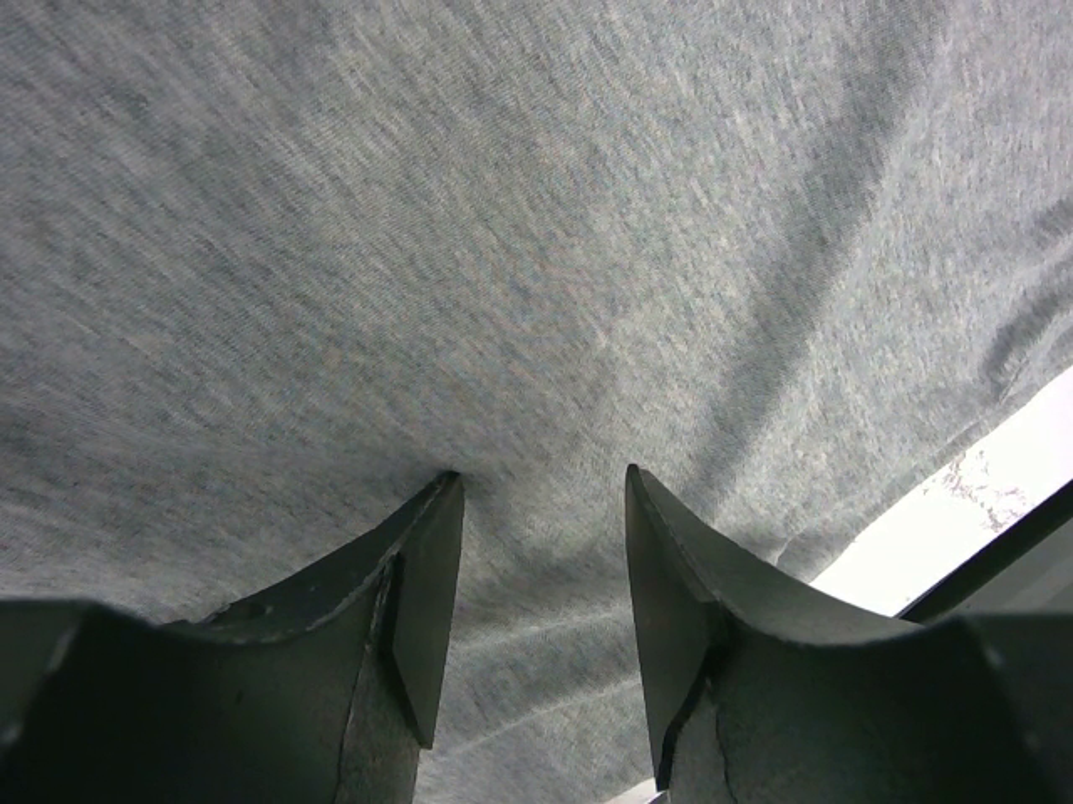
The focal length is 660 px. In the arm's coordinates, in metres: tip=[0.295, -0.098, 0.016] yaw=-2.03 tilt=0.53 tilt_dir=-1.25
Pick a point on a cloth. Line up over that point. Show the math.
Cloth: at (341, 252)
Going straight down, the gripper lands at: (525, 467)
Gap right in the picture ~ -0.035 m
Gap up in the picture ~ 0.057 m
Picture right, in the arm's axes = (cos(yaw), sin(yaw)) = (cos(-2.03), sin(-2.03)) = (-0.443, -0.896)
Picture up, in the arm's axes = (-sin(yaw), cos(yaw)) = (0.896, -0.443)
Move = gap right * picture right + gap up * picture up = -0.035 * (-0.443, -0.896) + 0.057 * (0.896, -0.443) = (0.067, 0.006) m
Goal = tip + move = (0.295, -0.098) + (0.067, 0.006) = (0.362, -0.092) m
Length of the move = sqrt(0.067**2 + 0.006**2) = 0.067 m
Lined up before moving (within 0.02 m)? 0.067 >= 0.02, so no
